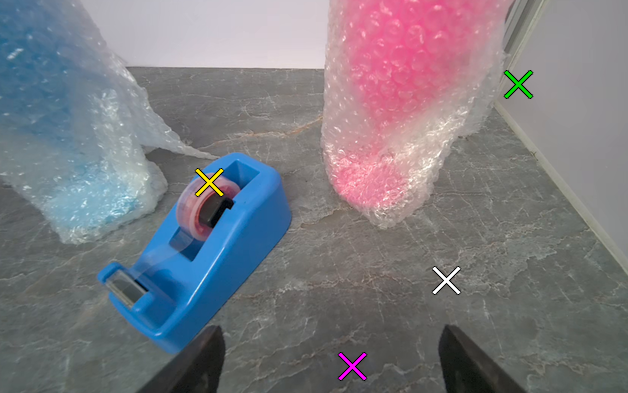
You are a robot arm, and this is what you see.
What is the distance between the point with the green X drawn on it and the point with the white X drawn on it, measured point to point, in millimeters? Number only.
286
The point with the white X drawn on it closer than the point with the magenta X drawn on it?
nope
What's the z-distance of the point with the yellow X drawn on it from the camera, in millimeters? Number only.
163
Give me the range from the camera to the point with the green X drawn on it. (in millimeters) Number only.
311
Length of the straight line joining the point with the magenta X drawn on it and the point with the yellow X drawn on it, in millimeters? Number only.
135
